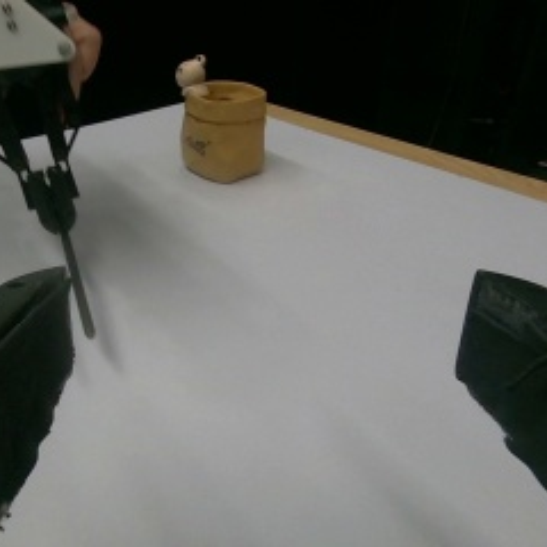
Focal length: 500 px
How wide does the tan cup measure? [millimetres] 74 millimeters
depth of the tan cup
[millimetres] 434 millimeters
